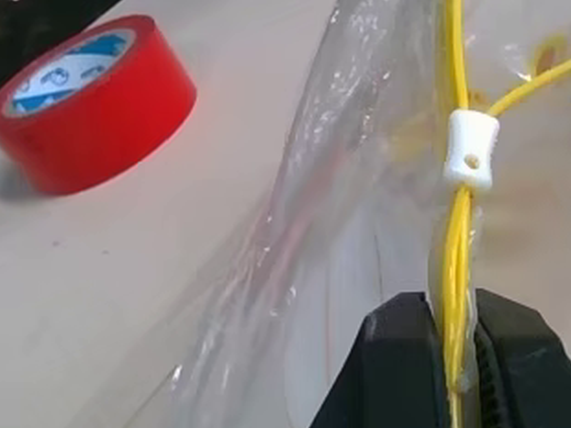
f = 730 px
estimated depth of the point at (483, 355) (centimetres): 7.5
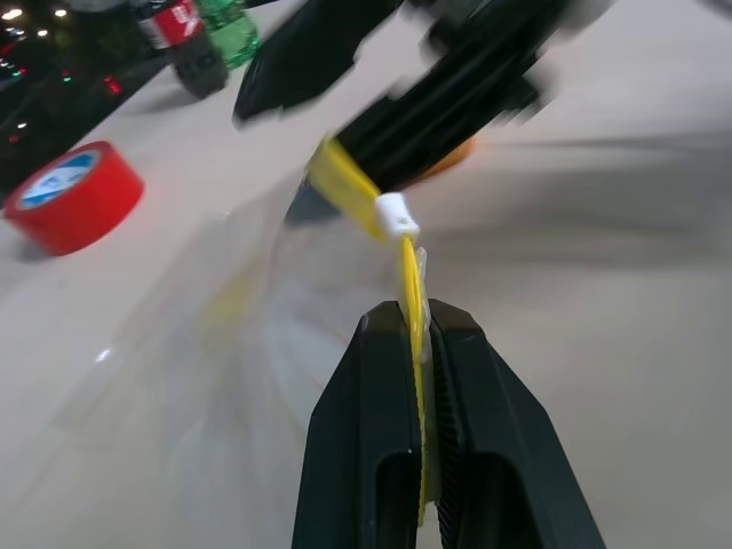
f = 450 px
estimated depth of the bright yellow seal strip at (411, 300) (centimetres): 8.4
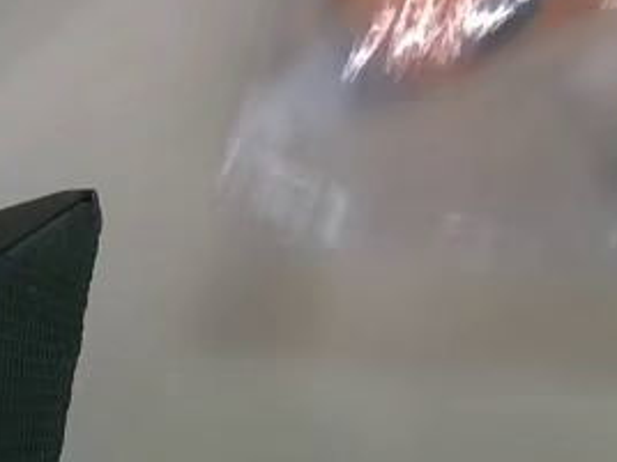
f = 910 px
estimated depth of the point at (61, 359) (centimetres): 9.0
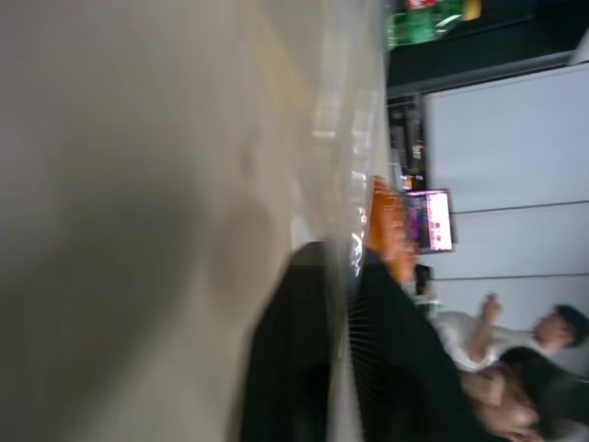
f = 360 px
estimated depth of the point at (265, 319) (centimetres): 6.9
